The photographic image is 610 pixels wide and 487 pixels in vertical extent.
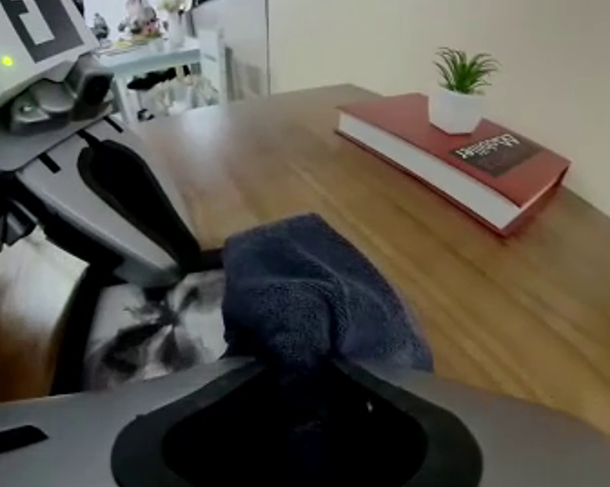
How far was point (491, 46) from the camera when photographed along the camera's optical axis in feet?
0.87

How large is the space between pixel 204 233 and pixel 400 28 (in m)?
0.46

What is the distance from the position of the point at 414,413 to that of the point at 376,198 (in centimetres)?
19.9

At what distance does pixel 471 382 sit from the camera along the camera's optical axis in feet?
0.41

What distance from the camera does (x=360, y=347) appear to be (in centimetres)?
11.1

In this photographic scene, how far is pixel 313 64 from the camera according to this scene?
639mm

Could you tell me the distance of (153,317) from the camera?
0.475 ft

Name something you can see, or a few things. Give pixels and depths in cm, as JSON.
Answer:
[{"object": "cloth", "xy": [307, 286], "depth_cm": 11.5}]

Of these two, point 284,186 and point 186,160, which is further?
point 186,160

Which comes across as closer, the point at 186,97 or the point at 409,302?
the point at 409,302

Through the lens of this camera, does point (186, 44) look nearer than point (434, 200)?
No

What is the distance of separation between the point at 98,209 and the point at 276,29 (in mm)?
913

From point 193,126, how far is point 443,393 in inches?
17.11

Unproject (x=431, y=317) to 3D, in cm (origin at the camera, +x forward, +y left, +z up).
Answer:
(15.5, -7.6, -4.5)

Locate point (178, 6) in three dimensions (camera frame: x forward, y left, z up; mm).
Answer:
(1183, 747, 1373)

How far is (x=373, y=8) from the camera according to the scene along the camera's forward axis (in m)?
0.40

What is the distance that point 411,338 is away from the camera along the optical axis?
122 millimetres

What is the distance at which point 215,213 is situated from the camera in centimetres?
22.5
